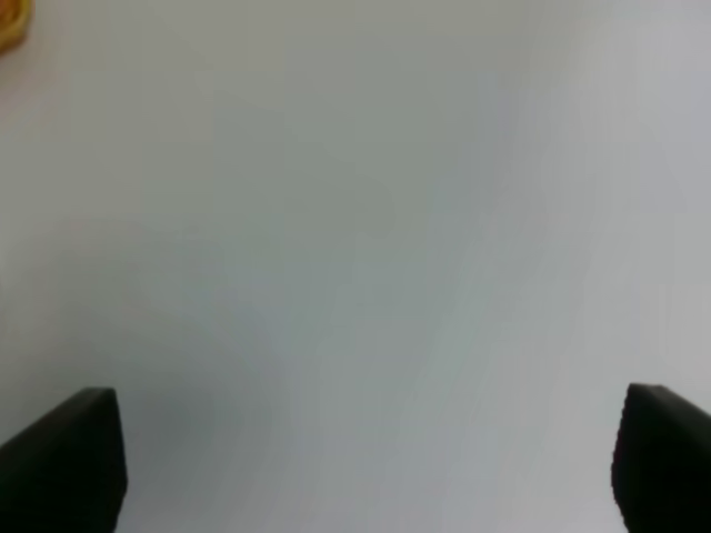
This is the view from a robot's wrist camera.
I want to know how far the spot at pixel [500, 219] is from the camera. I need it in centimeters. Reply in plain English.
44.1 cm, roughly.
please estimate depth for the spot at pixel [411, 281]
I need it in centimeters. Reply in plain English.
42.6 cm from the camera.
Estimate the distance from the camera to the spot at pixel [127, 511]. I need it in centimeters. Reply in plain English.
It's about 37.6 cm away.
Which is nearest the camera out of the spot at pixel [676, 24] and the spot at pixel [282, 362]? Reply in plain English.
It looks like the spot at pixel [282, 362] is nearer.
